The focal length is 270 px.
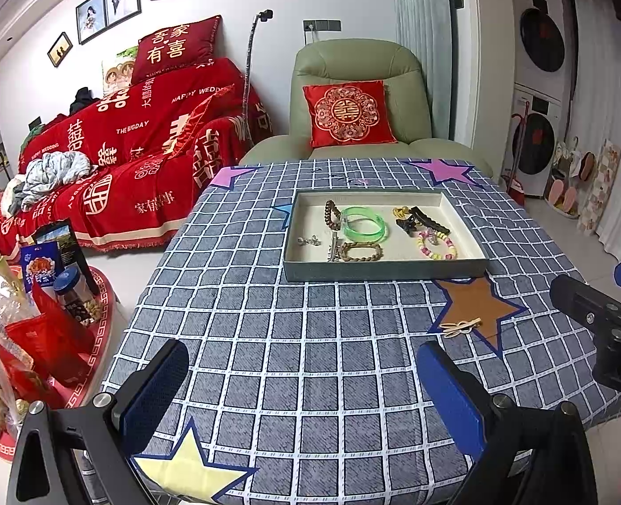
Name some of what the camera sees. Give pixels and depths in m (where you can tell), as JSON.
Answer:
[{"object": "shallow grey tray", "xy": [382, 270], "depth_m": 0.342}, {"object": "green bangle", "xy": [364, 223]}, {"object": "cream hair clip", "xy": [460, 327], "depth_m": 0.282}, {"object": "red stand", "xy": [104, 317], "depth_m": 0.574}, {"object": "red-covered sofa", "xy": [130, 146], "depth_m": 1.487}, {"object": "pastel bead bracelet", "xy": [436, 246]}]

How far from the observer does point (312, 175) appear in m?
0.645

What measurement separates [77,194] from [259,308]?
5.207ft

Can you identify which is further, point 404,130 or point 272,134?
point 272,134

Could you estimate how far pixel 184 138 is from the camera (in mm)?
1151

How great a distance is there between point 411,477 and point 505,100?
165.2cm

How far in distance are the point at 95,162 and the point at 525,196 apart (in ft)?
10.883

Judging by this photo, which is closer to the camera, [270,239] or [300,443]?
[300,443]

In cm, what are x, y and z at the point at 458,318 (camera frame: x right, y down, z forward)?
(18.4, 8.0, 29.5)

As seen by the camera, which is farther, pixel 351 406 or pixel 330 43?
pixel 330 43

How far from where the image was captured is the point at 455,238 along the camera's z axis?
1.377 feet

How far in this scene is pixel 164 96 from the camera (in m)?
1.398

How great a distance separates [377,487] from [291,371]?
147mm

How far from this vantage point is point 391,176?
0.621 m

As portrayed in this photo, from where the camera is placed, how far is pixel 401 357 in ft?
0.863

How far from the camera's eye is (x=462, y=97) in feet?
3.834

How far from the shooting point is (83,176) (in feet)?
4.460

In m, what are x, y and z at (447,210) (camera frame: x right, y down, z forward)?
(0.258, -0.080, 0.466)
